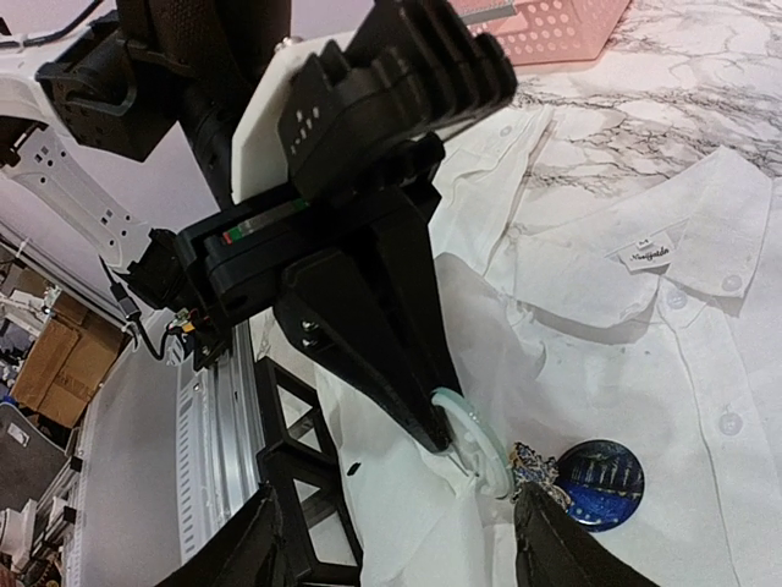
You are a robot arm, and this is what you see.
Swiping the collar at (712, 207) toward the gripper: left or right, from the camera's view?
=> left
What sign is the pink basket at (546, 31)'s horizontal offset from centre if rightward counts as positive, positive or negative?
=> positive
